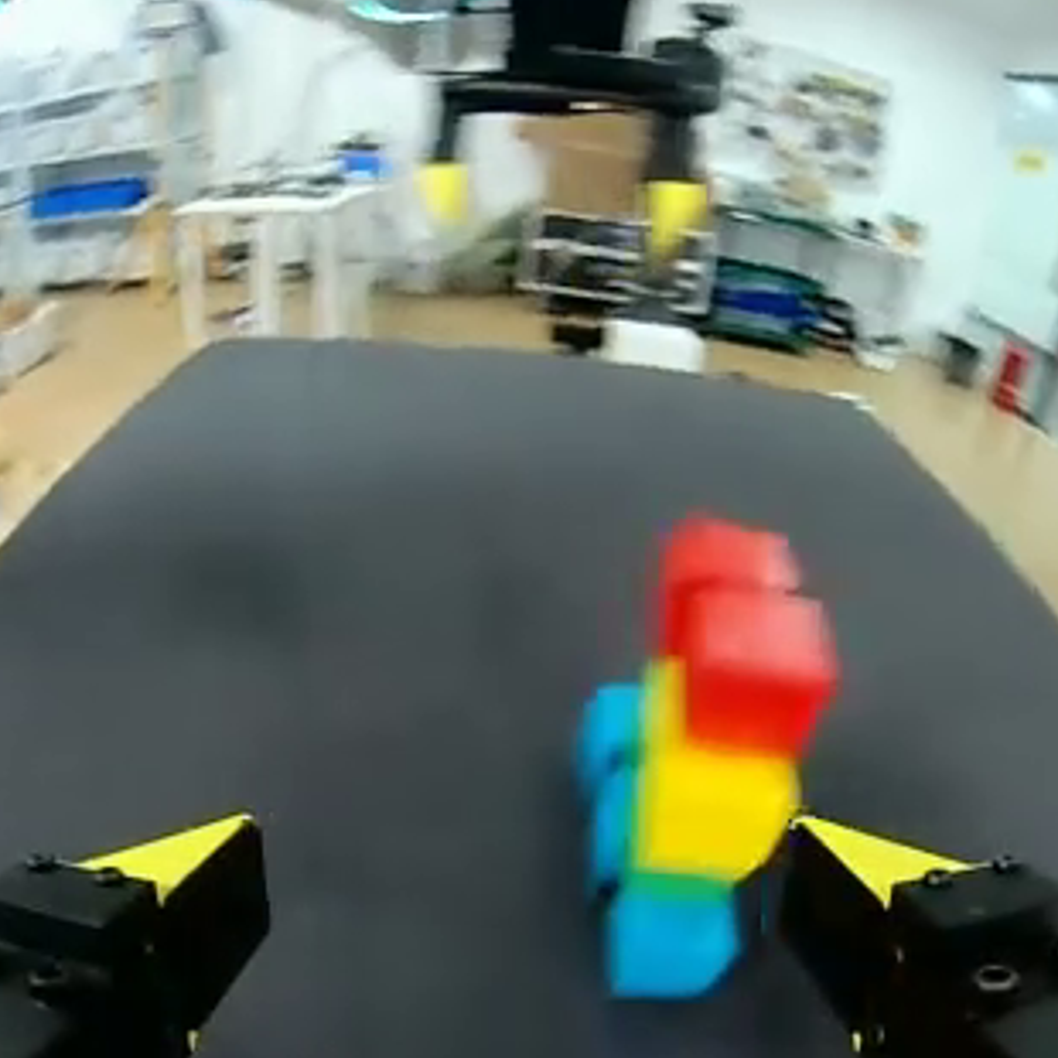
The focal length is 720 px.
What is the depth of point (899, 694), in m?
0.33
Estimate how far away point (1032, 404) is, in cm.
373.7
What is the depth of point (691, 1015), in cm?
19.2
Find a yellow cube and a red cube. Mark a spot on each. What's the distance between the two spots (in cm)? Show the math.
Yellow cube: pixel (715, 807), depth: about 16.1 cm
Red cube: pixel (759, 670), depth: about 15.1 cm
Offset across the image: about 3.4 cm
Depth offset = 16.1 - 15.1 = 1.0 cm
Total distance = sqrt(offset across the image^2 + depth offset^2) = sqrt(3.4^2 + 1.0^2) = 3.5 cm
